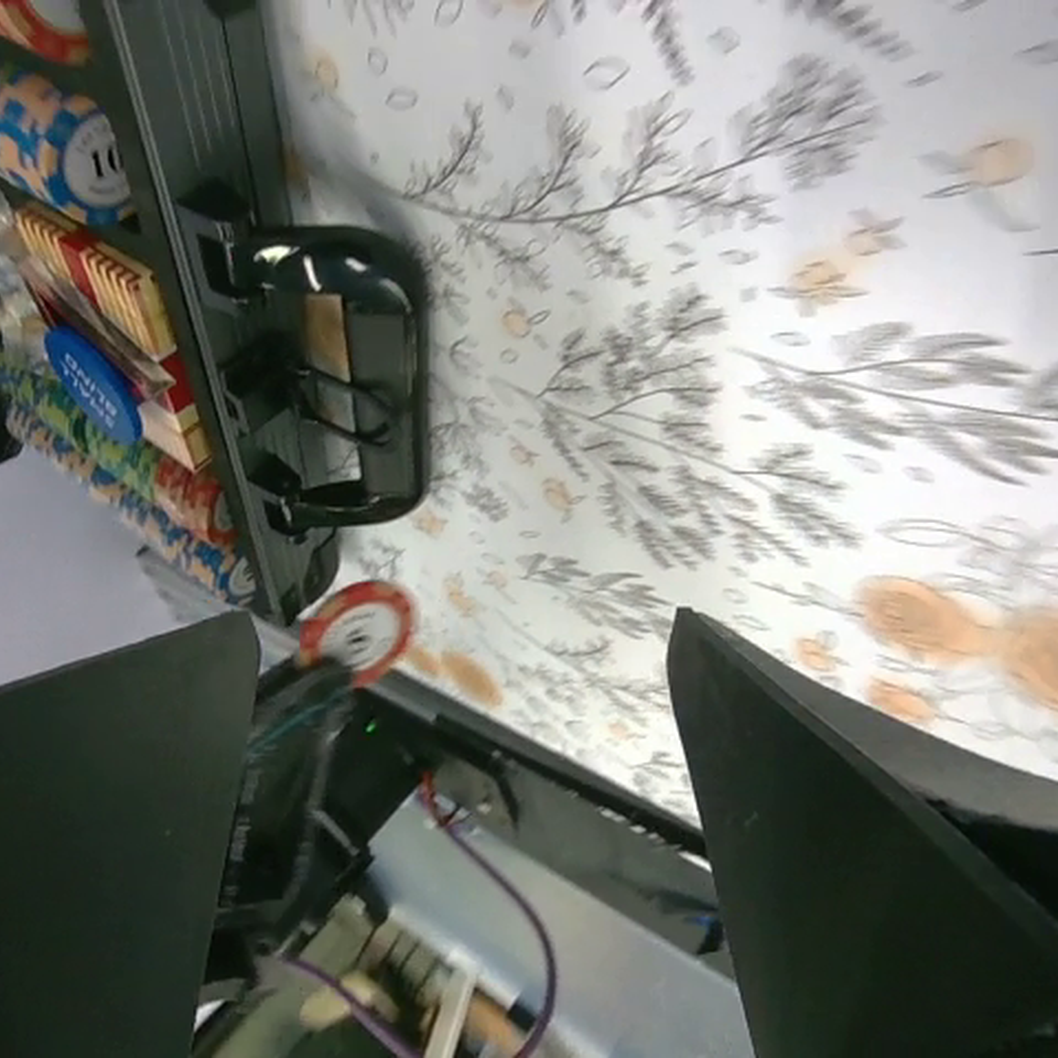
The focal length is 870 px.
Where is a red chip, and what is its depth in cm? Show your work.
Location: (360, 627)
Edge pixels: (345, 662), (375, 582)
Apparent size = √((375 − 345)² + (662 − 582)²) = 85 px
Actual size ≈ 2.7 cm
Distance = focal length × actual size / apparent size = 870 × 2.7 / 85 = 27.6 cm
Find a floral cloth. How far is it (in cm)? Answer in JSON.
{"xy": [807, 281], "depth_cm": 19.4}
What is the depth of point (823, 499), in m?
0.23
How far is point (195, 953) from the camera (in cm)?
11.8
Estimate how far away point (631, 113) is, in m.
0.20
